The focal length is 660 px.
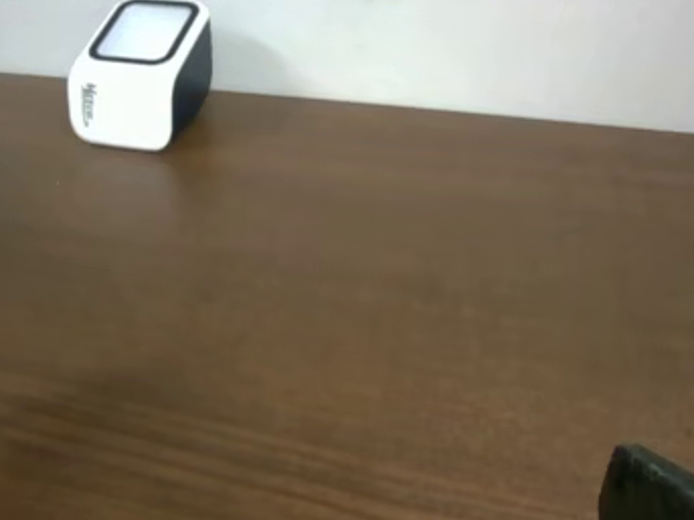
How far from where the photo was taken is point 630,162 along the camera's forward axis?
0.53 m

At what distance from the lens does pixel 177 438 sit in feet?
0.95

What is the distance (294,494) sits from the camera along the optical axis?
27.1 centimetres

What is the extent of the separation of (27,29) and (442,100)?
0.41 m

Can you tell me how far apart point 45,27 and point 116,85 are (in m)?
0.20

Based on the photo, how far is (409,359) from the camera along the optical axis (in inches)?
13.40

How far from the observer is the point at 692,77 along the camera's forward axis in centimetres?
56.2

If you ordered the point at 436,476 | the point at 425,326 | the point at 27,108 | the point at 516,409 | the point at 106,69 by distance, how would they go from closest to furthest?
the point at 436,476 → the point at 516,409 → the point at 425,326 → the point at 106,69 → the point at 27,108

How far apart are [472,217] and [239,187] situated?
165mm

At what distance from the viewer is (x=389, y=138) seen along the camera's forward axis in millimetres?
550

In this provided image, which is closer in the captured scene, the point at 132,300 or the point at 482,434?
the point at 482,434

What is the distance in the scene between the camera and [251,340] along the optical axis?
0.34m

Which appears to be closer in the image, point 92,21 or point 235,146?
point 235,146

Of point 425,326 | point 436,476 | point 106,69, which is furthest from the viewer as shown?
point 106,69

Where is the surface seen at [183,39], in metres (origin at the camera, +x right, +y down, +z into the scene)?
(-0.131, -0.176, 0.508)

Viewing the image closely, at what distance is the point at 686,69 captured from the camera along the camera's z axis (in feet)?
1.84

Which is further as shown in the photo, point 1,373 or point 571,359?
point 571,359

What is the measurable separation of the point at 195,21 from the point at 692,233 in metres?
0.40

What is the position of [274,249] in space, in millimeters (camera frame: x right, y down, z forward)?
(-47, -7, 412)

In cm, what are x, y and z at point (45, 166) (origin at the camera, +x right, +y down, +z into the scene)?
(-23.3, -7.2, 48.4)

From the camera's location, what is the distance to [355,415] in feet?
1.01

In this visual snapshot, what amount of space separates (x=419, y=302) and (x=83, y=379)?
185 mm

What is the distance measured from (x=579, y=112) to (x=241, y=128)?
0.29 meters
